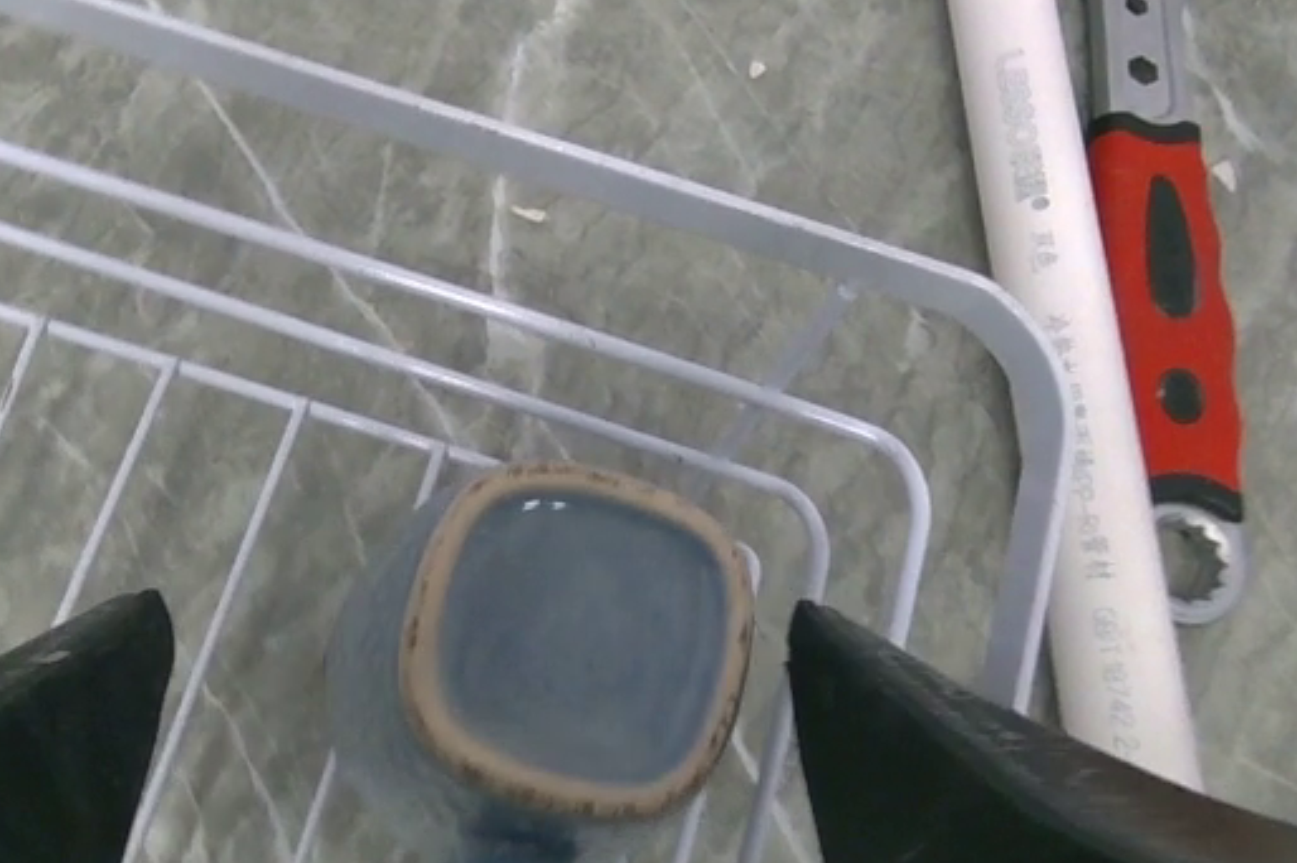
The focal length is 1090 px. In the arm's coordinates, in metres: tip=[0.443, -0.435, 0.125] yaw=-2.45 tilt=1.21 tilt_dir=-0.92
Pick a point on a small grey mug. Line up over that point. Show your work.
Small grey mug: pixel (536, 659)
Where the gripper would land: (477, 624)
Error right in the image ≈ 0.006 m
Error up in the image ≈ -0.008 m
Image right, in the arm's axes = (cos(yaw), sin(yaw)) = (cos(-2.45), sin(-2.45)) = (-0.770, -0.638)
Image up, in the arm's axes = (-sin(yaw), cos(yaw)) = (0.638, -0.770)
Move = error right * image right + error up * image up = 0.006 * (-0.770, -0.638) + (-0.008) * (0.638, -0.770) = (-0.010, 0.002) m
Target = tip + move = (0.443, -0.435) + (-0.010, 0.002) = (0.433, -0.433) m
Length of the move = sqrt((-0.010)^2 + 0.002^2) = 0.010 m
Lined up to begin with (within 0.02 m)? 0.010 < 0.02, so yes
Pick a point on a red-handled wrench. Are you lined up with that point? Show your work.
Red-handled wrench: pixel (1197, 425)
Where the gripper would land: (477, 624)
Error right in the image ≈ 0.177 m
Error up in the image ≈ 0.070 m
Image right, in the arm's axes = (cos(yaw), sin(yaw)) = (cos(-2.45), sin(-2.45)) = (-0.770, -0.638)
Image up, in the arm's axes = (-sin(yaw), cos(yaw)) = (0.638, -0.770)
Move = error right * image right + error up * image up = 0.177 * (-0.770, -0.638) + 0.070 * (0.638, -0.770) = (-0.092, -0.167) m
Target = tip + move = (0.443, -0.435) + (-0.092, -0.167) = (0.351, -0.602) m
Length of the move = sqrt((-0.092)^2 + (-0.167)^2) = 0.191 m
Lined up (within 0.02 m)? 0.191 >= 0.02, so no
